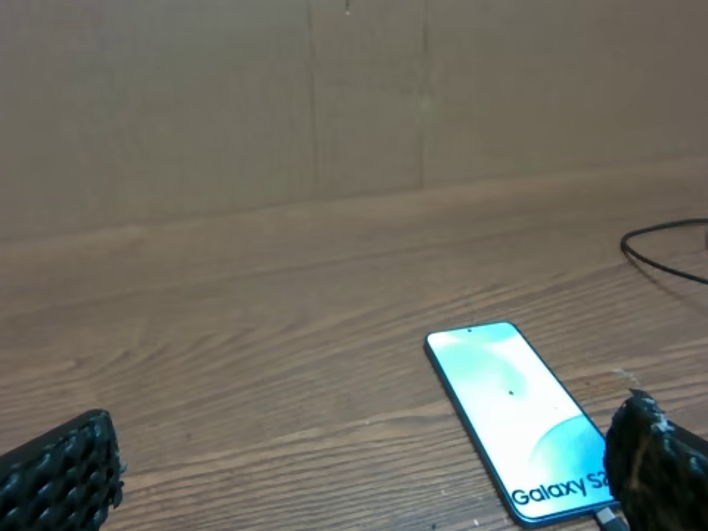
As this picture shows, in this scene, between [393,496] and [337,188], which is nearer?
[393,496]

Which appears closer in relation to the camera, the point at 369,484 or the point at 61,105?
the point at 369,484

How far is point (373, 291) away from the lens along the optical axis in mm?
444

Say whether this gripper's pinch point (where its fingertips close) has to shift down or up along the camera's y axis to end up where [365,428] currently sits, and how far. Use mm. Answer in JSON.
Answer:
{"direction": "down", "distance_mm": 71}

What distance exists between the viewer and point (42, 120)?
0.507m

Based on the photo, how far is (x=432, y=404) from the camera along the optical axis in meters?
0.324

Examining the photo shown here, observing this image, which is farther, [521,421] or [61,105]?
[61,105]

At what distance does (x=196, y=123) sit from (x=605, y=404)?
49.3cm

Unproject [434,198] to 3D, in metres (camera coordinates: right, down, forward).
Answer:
(0.105, -0.088, 0.630)

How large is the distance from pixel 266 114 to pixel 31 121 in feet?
0.819

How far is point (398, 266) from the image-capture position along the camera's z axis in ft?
1.586

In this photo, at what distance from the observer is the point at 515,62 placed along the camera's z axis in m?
0.628

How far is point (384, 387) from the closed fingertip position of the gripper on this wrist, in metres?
0.250

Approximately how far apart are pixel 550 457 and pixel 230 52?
1.637ft

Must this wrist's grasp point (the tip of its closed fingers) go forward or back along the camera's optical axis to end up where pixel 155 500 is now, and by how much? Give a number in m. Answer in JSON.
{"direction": "forward", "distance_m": 0.170}

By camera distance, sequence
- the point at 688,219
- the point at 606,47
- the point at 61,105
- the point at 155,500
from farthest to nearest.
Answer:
the point at 606,47, the point at 688,219, the point at 61,105, the point at 155,500

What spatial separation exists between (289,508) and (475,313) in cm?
22.5

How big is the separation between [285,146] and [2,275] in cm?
33.4

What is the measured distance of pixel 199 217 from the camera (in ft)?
1.942

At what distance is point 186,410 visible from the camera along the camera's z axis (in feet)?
1.057

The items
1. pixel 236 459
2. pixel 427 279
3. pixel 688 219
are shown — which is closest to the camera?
pixel 236 459

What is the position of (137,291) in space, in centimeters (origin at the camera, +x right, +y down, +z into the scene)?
(-20.4, 2.4, 45.0)

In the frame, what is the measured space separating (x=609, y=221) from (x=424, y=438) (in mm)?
400

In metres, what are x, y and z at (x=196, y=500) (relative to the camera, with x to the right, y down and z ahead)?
(-0.088, 0.131, 0.265)

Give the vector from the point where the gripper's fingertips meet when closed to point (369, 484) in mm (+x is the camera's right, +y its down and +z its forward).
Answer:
(10, 91, 178)

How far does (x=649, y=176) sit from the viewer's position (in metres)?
0.688

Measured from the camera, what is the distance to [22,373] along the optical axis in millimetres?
354
